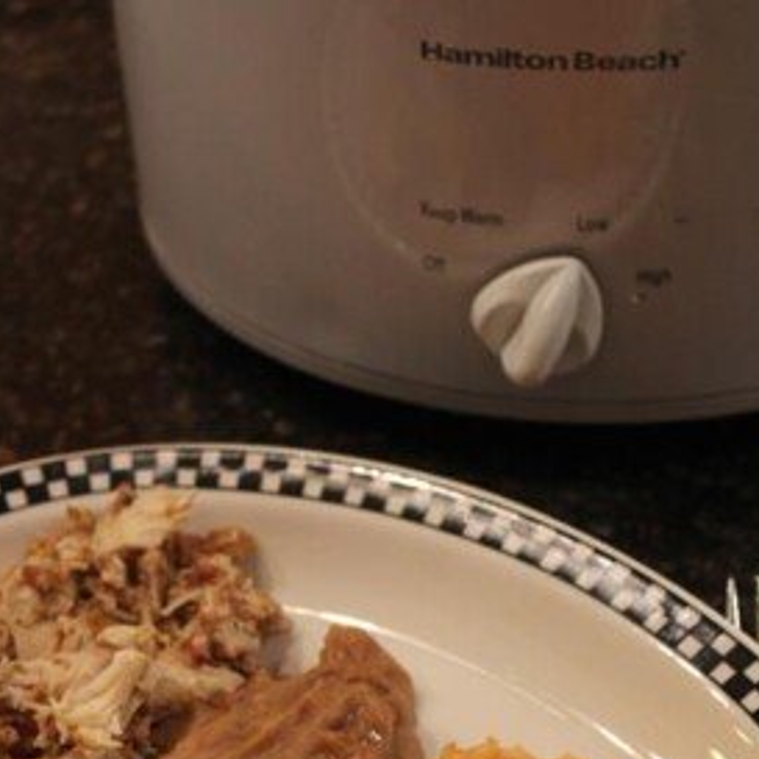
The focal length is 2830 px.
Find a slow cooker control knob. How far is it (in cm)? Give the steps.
Location: (540, 318)
Opposite edges: (490, 348), (596, 284)
Size in pixels = sqrt((596 - 490)**2 + (348 - 284)**2) = 124 px
Physical size ~ 3.1 cm
Distance = focal length * physical size / size in pixels = 2830 * 3.1 / 124 = 70.8 cm
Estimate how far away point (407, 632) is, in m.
0.74
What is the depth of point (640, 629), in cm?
71.1
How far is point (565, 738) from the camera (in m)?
0.71
